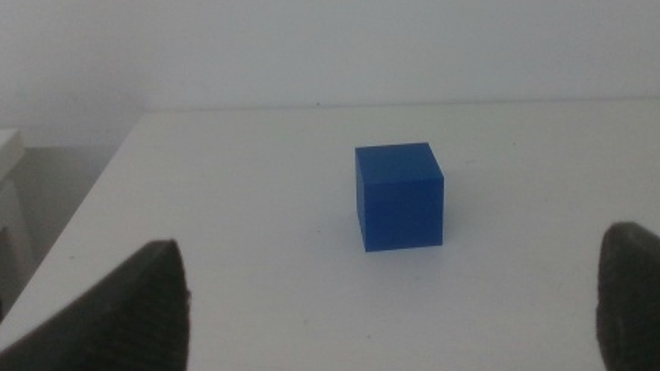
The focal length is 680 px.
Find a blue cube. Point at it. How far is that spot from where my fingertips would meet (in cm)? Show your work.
Where the fingertips would meet: at (398, 285), depth ≈ 11.9 cm
Blue cube: at (399, 196), depth ≈ 44.0 cm
Forward = object depth - fingertip depth = 44.0 - 11.9 = 32.1 cm
Right of the fingertips ≈ 1.2 cm
Down from the fingertips ≈ 2.7 cm
Total distance = sqrt(forward^2 + right^2 + down^2) = sqrt(32.1^2 + 1.2^2 + 2.7^2) = 32.2 cm
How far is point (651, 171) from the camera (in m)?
0.54
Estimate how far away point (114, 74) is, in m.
0.65
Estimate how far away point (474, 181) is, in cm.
53.4
